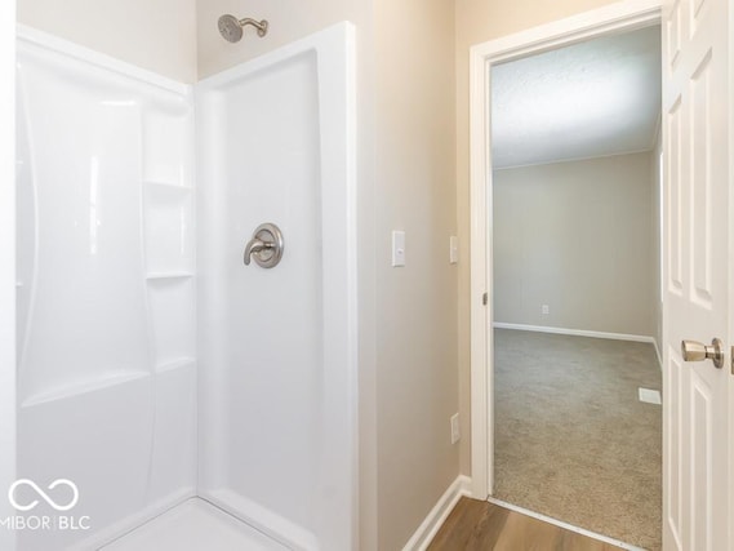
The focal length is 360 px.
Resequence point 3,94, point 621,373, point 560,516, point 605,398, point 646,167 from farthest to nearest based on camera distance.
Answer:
point 646,167 → point 621,373 → point 605,398 → point 560,516 → point 3,94

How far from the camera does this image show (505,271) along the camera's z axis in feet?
18.7

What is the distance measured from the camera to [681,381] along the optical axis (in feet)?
3.45

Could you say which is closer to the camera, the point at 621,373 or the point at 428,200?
the point at 428,200

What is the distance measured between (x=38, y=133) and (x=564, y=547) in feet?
8.08

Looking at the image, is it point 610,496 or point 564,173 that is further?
point 564,173

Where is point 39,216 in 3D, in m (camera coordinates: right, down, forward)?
(-1.13, -0.21, 1.32)

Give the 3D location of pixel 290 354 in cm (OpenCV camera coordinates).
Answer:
(-30, 31, 145)

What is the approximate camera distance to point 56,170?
136cm

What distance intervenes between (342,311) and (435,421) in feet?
2.33

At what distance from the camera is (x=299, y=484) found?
1.42 metres

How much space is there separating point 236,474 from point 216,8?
2.06 metres

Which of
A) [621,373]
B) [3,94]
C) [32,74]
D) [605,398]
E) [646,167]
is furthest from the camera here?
[646,167]

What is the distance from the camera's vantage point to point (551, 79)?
8.77 ft

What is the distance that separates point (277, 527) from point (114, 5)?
216 centimetres

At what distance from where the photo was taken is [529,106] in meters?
3.16

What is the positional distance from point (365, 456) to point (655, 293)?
4779 millimetres

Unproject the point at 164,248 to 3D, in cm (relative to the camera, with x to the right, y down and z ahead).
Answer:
(-90, -12, 166)

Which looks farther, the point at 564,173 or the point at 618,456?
the point at 564,173

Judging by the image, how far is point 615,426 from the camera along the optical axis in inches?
92.1

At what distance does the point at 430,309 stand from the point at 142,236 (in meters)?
1.25

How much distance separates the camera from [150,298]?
1.62m

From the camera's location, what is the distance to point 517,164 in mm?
5314
